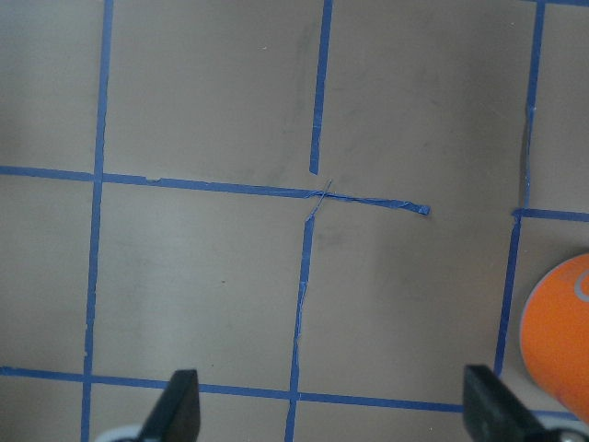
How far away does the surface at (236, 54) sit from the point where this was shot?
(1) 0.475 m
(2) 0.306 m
(1) 0.475 m
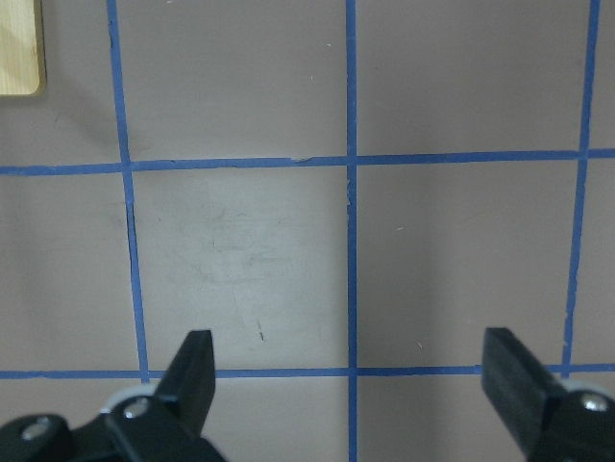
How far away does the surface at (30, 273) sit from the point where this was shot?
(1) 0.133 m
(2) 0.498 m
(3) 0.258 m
(2) 0.498 m
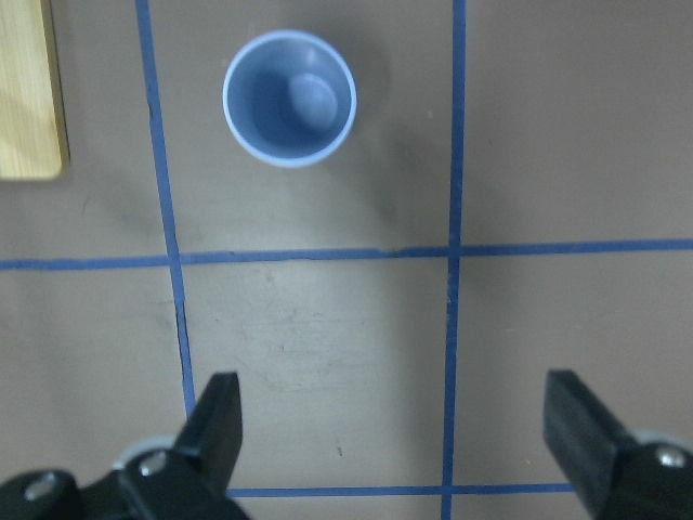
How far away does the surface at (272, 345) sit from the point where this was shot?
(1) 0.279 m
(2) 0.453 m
(2) 0.453 m
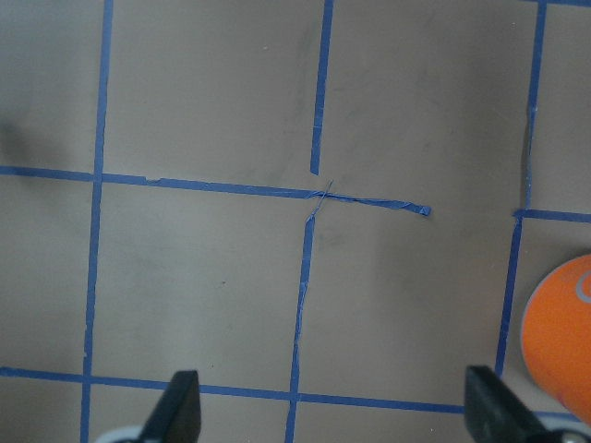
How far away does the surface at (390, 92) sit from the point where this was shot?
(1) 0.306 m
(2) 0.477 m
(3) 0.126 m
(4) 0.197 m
(2) 0.477 m
